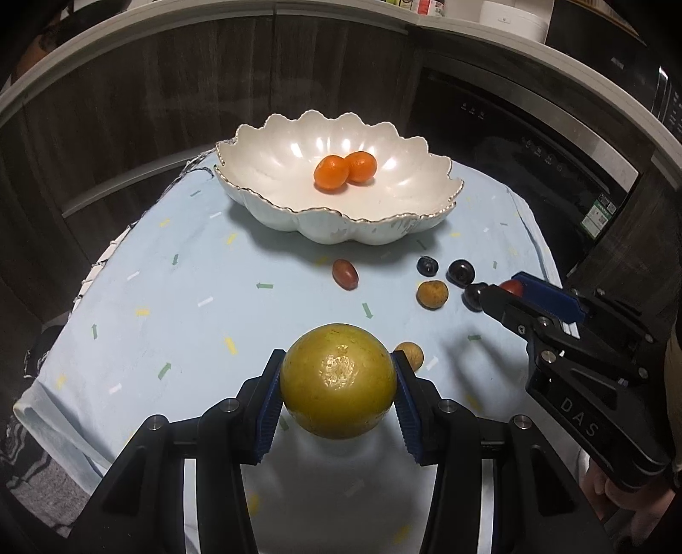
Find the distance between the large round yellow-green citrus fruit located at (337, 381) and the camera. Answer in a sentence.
The distance between the lens and the large round yellow-green citrus fruit located at (337, 381) is 8.2 cm.
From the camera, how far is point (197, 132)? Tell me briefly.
Looking through the camera, point (197, 132) is about 44.7 cm away.
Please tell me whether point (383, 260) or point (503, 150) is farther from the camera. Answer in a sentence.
Measured from the camera, the farther of point (383, 260) and point (503, 150) is point (503, 150).
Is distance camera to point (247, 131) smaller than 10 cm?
no
